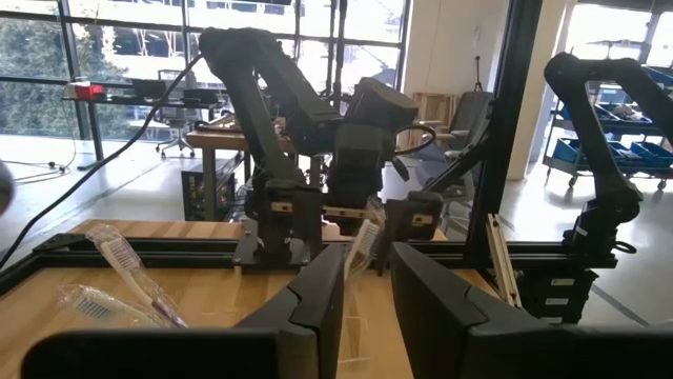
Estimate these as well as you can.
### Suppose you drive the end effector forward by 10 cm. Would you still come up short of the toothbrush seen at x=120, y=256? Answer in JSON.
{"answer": true}

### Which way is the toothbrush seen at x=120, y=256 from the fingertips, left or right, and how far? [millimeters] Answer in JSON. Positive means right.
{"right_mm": -193}

